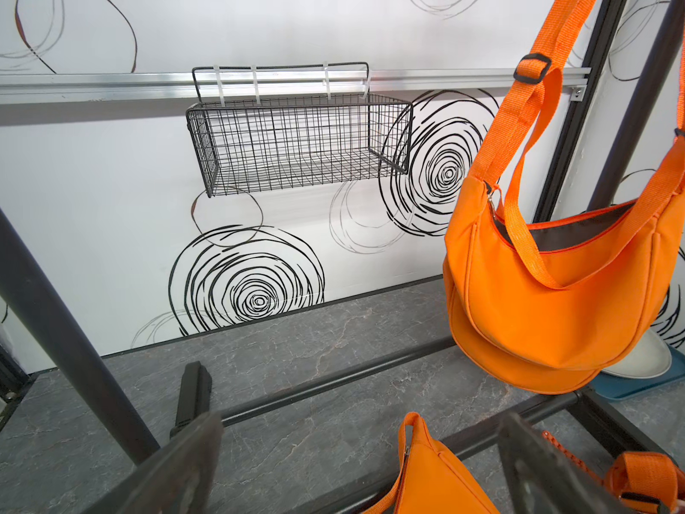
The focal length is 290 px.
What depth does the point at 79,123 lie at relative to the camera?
0.436 meters

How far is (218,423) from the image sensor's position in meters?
0.094

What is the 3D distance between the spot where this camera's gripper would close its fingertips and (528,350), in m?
0.328

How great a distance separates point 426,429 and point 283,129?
46.7cm

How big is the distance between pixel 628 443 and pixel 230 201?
69.6cm

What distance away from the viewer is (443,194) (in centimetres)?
66.8

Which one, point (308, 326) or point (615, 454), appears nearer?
point (615, 454)

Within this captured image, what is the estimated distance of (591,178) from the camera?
0.647 meters

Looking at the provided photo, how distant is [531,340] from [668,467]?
0.162 metres

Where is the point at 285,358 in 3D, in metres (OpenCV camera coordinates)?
(-0.105, 0.177, 0.539)

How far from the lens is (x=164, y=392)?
0.494 m

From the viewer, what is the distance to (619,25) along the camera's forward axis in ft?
1.815

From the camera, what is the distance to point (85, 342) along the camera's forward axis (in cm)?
23.0

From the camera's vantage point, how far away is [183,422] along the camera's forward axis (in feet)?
1.334

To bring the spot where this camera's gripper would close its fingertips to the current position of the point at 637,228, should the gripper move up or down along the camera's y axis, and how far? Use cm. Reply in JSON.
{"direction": "up", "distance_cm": 7.8}

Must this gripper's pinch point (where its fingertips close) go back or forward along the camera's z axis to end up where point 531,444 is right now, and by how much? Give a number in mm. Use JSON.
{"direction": "back", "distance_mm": 19}

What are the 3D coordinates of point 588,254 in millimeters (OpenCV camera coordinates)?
(304, -3, 335)

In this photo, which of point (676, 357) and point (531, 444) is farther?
point (676, 357)

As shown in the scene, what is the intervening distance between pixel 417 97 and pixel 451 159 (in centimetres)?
15.6

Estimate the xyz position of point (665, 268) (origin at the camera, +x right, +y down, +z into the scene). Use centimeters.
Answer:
(32.5, 1.1, 26.7)

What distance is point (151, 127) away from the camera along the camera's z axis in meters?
0.461

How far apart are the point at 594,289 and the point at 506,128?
0.201 m

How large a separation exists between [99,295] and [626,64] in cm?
111.3

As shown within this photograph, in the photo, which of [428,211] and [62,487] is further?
[428,211]

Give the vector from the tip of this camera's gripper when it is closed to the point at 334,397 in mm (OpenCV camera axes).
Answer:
(-18, 163, 371)

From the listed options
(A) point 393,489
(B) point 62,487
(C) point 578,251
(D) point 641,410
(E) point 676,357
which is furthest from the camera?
(E) point 676,357

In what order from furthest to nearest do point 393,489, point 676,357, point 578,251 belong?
1. point 676,357
2. point 578,251
3. point 393,489
